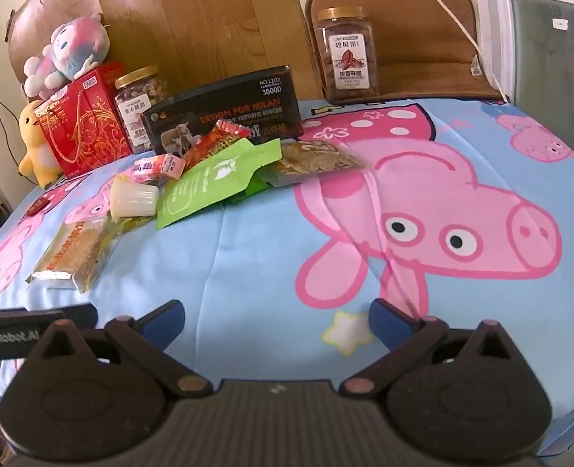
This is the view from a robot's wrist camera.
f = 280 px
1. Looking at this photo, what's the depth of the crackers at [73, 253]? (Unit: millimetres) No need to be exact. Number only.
202
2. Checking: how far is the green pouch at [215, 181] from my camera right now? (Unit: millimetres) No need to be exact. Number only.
232
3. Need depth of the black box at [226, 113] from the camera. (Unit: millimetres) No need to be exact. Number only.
317
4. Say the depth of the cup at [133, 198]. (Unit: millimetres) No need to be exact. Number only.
240
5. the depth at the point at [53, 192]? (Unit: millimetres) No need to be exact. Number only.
453
